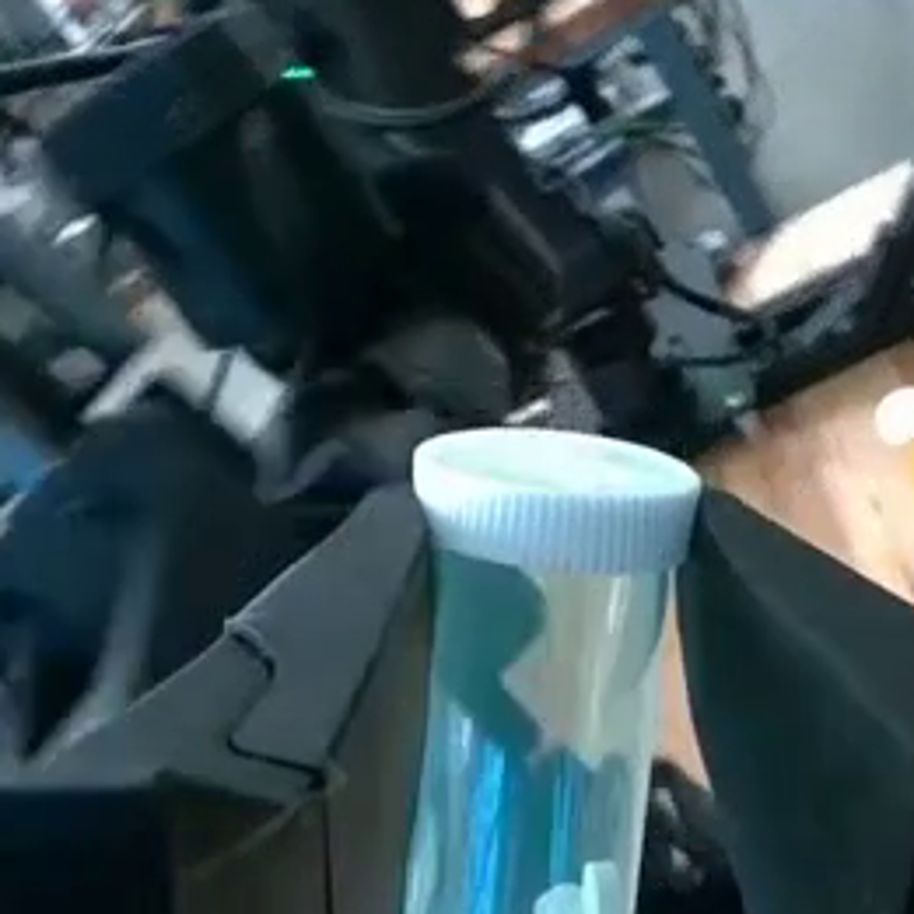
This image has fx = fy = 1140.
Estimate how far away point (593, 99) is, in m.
2.729
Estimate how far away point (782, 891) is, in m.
0.080
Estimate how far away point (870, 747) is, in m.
0.067
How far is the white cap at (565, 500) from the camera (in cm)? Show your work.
Physical size ≈ 2.4 cm
Edge pixels: (415, 490), (695, 510)
Size in the image = √((695 - 415)² + (510 - 490)²) = 281 px
Distance = focal length × physical size / size in the image = 1140 × 2.4 / 281 = 9.7 cm
